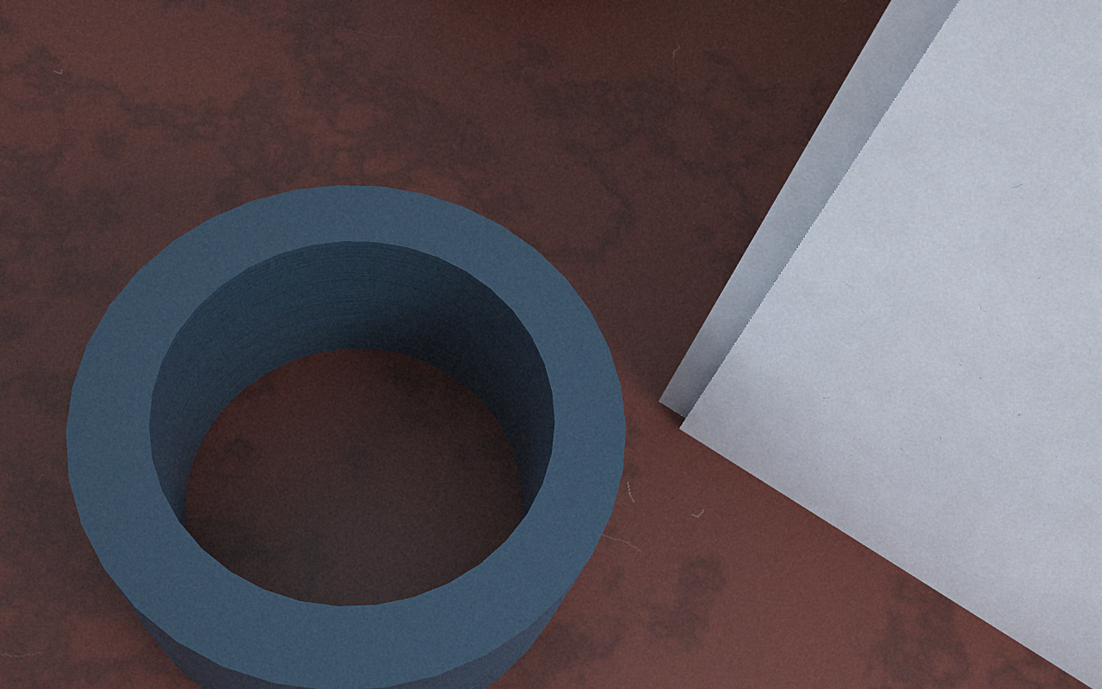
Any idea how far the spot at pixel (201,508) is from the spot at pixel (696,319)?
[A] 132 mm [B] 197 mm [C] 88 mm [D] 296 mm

[A]

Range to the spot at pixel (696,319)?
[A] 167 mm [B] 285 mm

[B]

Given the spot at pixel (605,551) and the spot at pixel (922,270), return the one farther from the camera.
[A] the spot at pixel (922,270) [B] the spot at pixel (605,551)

[B]

